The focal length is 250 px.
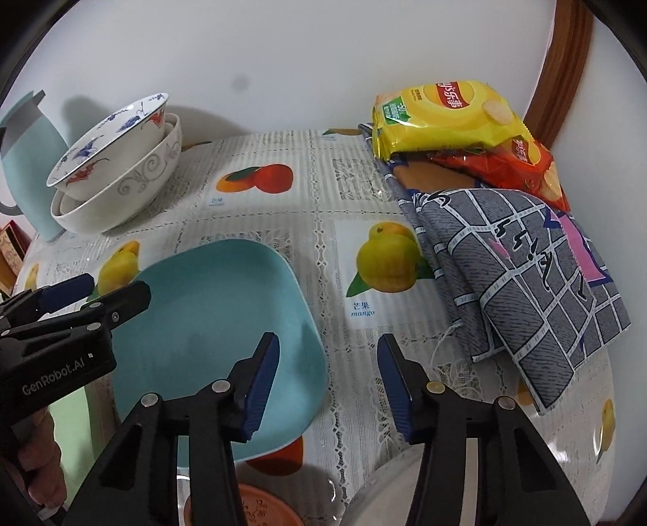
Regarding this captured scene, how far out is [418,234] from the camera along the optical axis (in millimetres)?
200

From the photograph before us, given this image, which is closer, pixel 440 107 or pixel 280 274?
pixel 280 274

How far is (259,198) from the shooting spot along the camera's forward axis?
227 mm

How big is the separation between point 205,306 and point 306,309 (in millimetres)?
76

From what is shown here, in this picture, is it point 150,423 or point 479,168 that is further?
point 479,168

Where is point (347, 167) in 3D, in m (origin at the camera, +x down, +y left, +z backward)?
(-0.121, -0.020, -0.261)

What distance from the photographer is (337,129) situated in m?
0.314

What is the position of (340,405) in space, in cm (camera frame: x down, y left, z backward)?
(8.0, -0.7, -13.9)

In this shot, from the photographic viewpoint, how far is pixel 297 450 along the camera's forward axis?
123 millimetres

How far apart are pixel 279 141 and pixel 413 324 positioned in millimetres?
272

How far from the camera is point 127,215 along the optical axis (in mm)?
186

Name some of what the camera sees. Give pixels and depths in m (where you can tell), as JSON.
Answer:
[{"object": "orange plate", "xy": [259, 510]}, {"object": "red bag", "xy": [522, 166], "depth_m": 0.210}]

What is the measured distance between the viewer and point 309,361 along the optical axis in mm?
132

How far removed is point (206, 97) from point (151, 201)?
16.9 cm

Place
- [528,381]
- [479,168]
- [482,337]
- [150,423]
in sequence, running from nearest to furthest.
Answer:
[150,423] < [528,381] < [482,337] < [479,168]

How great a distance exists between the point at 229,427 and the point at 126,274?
0.636 feet

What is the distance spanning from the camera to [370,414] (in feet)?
0.448

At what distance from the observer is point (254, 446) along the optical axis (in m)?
0.104
